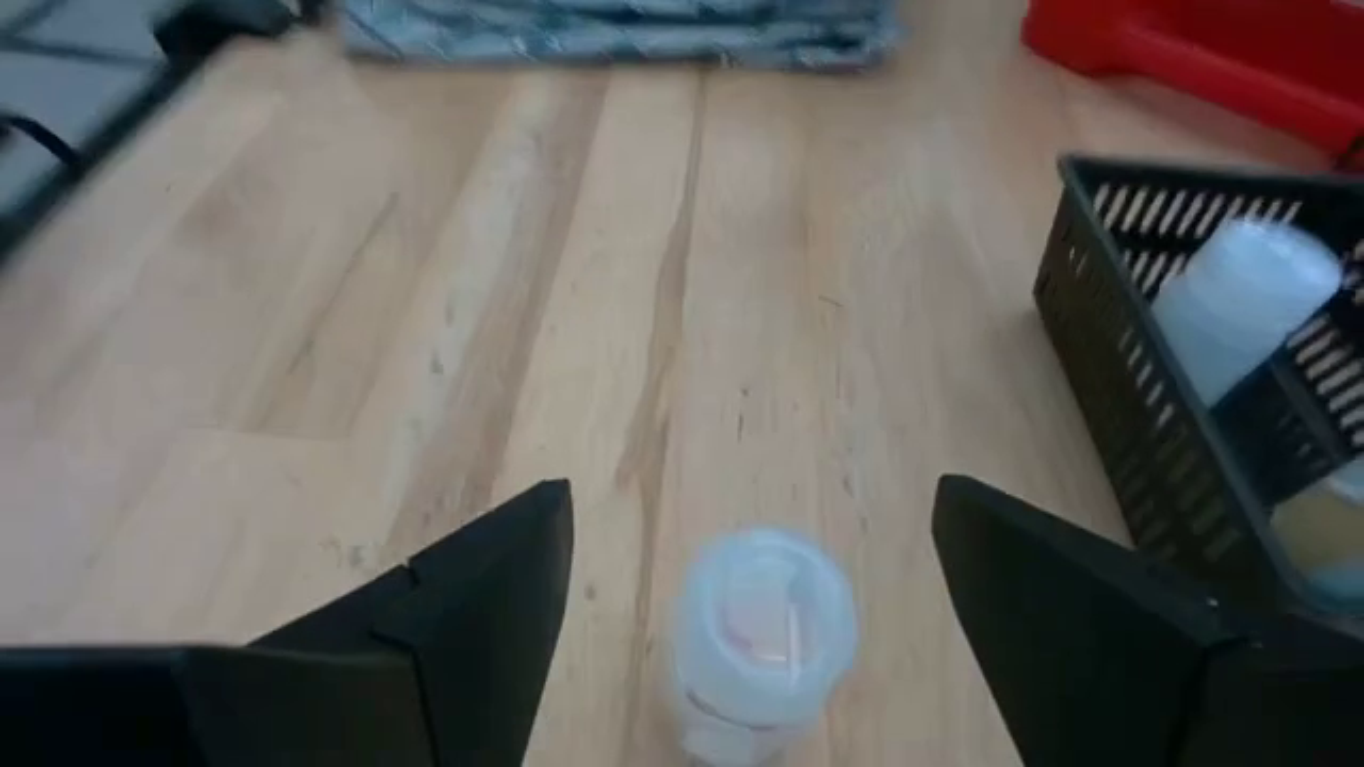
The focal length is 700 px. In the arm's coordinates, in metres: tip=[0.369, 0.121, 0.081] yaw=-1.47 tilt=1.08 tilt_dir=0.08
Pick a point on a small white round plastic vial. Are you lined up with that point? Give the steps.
Small white round plastic vial: at (764, 631)
Going straight down, the gripper lands at: (739, 576)
Error right in the picture ≈ 0.004 m
Error up in the picture ≈ -0.009 m
Picture right, in the arm's axes = (cos(yaw), sin(yaw)) = (cos(-1.47), sin(-1.47)) = (0.101, -0.995)
Picture up, in the arm's axes = (-sin(yaw), cos(yaw)) = (0.995, 0.101)
Move = error right * picture right + error up * picture up = 0.004 * (0.101, -0.995) + (-0.009) * (0.995, 0.101) = (-0.009, -0.005) m
New position = tip + move = (0.369, 0.121) + (-0.009, -0.005) = (0.360, 0.116) m
Distance to move = sqrt((-0.009)^2 + (-0.005)^2) = 0.010 m
Lined up (within 0.02 m)? 0.010 < 0.02, so yes
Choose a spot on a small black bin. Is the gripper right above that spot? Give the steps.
Small black bin: at (1205, 467)
Going straight down, the gripper lands at: (739, 576)
Error right in the picture ≈ 0.113 m
Error up in the picture ≈ 0.037 m
Picture right, in the arm's axes = (cos(yaw), sin(yaw)) = (cos(-1.47), sin(-1.47)) = (0.101, -0.995)
Picture up, in the arm's axes = (-sin(yaw), cos(yaw)) = (0.995, 0.101)
Move = error right * picture right + error up * picture up = 0.113 * (0.101, -0.995) + 0.037 * (0.995, 0.101) = (0.048, -0.109) m
New position = tip + move = (0.369, 0.121) + (0.048, -0.109) = (0.417, 0.012) m
Distance to move = sqrt(0.048^2 + (-0.109)^2) = 0.119 m
Lined up (within 0.02 m)? 0.119 >= 0.02, so no
